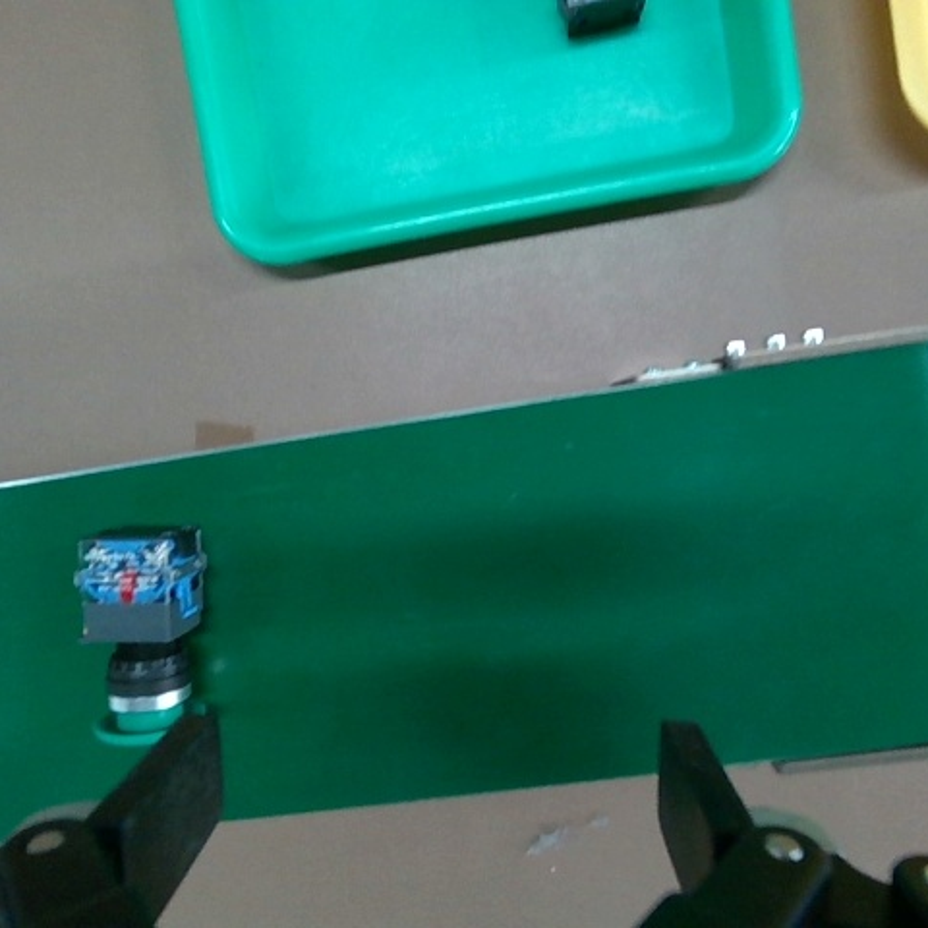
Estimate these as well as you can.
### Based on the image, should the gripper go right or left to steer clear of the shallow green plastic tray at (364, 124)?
right

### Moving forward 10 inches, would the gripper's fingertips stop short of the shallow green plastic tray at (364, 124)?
no

